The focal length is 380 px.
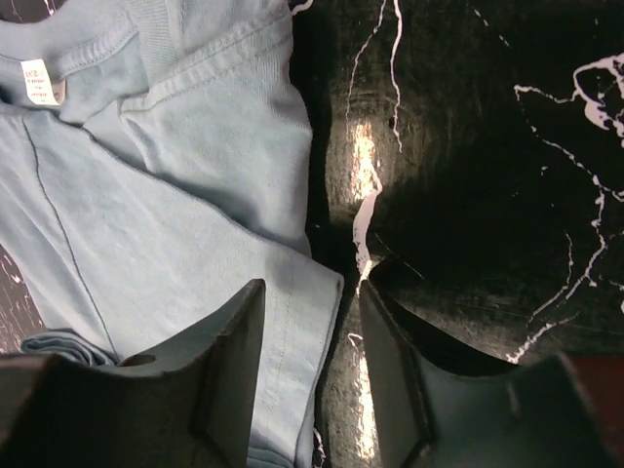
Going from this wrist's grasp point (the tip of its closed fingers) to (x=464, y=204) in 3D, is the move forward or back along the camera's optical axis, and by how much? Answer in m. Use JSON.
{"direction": "back", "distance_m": 0.029}

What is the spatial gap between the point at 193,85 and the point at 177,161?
0.039m

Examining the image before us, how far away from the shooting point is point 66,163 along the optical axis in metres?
0.210

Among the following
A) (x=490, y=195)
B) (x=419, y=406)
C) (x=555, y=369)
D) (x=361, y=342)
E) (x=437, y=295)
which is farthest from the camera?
(x=361, y=342)

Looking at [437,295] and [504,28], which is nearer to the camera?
[504,28]

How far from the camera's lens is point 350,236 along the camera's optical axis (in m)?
0.146

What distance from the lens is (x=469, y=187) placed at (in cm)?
11.7

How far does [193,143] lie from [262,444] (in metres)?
0.168

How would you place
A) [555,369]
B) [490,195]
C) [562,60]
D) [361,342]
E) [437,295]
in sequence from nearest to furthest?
[555,369] < [562,60] < [490,195] < [437,295] < [361,342]

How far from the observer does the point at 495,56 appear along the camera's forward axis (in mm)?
100

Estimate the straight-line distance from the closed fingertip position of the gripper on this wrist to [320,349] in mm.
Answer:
33

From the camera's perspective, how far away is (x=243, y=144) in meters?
0.136

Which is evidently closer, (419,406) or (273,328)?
(419,406)

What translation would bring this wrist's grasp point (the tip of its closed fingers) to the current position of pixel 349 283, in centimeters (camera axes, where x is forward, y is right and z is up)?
(0.7, 1.5, 0.1)

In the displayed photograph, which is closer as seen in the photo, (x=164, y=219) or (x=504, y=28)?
(x=504, y=28)

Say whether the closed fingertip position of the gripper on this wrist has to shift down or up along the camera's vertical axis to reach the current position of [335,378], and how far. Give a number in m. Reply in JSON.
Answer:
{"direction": "down", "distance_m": 0.048}

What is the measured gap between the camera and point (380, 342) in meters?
0.105

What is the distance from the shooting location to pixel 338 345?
173mm

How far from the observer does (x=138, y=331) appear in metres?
0.242

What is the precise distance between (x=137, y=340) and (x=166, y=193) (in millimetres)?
128

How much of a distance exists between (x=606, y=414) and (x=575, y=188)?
0.091m

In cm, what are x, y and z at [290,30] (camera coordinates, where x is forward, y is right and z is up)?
(11.0, -0.7, 6.0)

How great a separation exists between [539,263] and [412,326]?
0.050 metres

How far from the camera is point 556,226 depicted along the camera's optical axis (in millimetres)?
109

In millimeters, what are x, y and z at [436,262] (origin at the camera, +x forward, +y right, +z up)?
(133, 42, -9)

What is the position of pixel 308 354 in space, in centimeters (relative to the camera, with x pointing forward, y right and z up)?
(16.9, -0.3, -5.2)

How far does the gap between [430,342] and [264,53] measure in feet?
0.298
